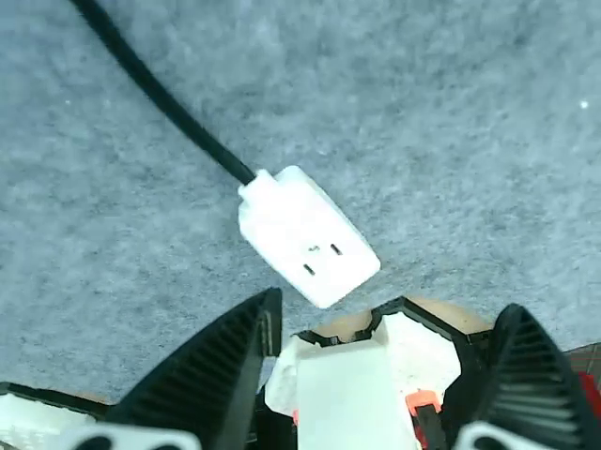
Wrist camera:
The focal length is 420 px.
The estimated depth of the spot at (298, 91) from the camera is 0.129 m.
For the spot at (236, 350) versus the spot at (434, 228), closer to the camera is the spot at (236, 350).
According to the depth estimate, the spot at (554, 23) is 0.119 m from the camera.
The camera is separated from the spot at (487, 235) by 0.171 m.
